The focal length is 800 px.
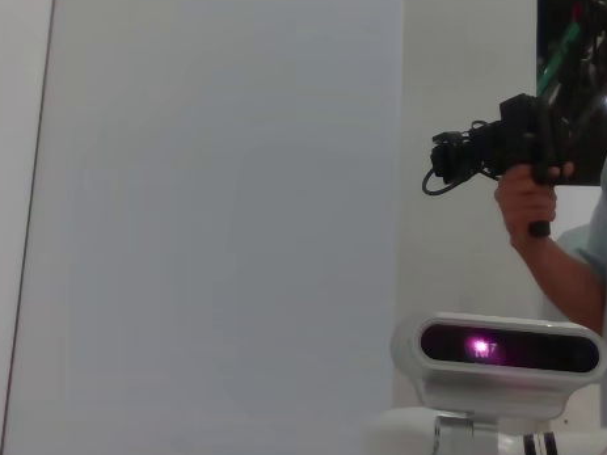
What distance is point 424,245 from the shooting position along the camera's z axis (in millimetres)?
1965

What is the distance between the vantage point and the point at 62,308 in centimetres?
80.4

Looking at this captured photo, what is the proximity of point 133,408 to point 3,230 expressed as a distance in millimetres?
214

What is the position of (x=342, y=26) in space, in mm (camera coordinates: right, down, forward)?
(43, -218, 872)

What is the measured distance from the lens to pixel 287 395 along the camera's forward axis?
2.573 ft

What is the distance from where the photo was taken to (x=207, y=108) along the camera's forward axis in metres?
0.852

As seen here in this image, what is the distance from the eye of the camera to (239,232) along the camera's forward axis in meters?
0.822

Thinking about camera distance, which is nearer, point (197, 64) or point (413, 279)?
point (197, 64)

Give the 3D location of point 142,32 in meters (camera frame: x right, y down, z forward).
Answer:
(-0.175, -0.213, 0.871)

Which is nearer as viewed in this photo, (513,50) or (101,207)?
(101,207)

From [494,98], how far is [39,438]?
1.440 meters

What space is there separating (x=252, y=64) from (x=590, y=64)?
71.9cm

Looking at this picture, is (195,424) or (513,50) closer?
(195,424)

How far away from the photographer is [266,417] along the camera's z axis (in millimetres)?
779

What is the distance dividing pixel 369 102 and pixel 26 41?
1.173 feet

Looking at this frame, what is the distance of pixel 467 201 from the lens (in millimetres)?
1975

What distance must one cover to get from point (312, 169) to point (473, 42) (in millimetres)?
1242

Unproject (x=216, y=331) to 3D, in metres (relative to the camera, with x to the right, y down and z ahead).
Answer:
(-0.087, 0.104, 0.799)

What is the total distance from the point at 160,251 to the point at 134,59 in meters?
0.214

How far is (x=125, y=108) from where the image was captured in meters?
0.852

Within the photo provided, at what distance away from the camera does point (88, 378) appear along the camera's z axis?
31.05 inches
